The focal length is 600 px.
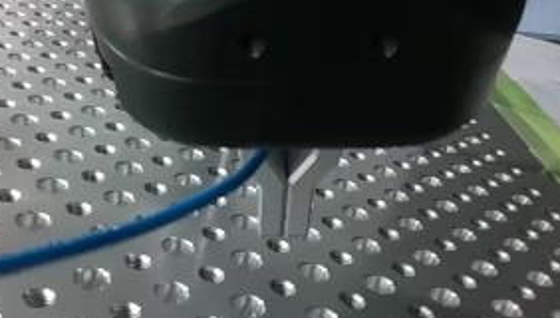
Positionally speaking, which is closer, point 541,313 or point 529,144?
point 541,313

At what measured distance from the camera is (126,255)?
15.8cm

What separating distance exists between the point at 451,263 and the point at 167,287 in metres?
0.10

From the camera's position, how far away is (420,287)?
182 millimetres

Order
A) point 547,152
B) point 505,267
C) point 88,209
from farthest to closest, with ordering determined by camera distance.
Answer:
point 547,152 > point 505,267 > point 88,209

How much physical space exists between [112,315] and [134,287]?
12 mm

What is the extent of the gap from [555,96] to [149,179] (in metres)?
0.38

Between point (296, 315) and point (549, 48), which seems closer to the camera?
point (296, 315)

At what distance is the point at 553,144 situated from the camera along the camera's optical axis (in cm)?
34.8

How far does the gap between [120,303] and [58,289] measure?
0.01 meters

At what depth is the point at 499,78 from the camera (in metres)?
0.46

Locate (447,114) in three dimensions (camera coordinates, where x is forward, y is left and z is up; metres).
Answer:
(0.090, -0.024, 0.006)

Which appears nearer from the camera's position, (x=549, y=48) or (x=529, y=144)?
(x=529, y=144)

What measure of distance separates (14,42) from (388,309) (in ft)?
0.69

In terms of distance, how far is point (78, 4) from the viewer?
0.36m

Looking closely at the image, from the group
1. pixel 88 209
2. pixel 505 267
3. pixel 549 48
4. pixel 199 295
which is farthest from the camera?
pixel 549 48

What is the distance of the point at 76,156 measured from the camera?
20.0 cm

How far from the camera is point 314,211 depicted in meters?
0.21

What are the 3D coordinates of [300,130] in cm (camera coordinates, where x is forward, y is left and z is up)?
(8.7, -0.3, 0.4)

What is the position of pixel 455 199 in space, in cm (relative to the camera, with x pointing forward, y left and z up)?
(24.5, -7.0, -1.6)

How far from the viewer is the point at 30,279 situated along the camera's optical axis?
5.49 inches

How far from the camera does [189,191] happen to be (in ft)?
0.64
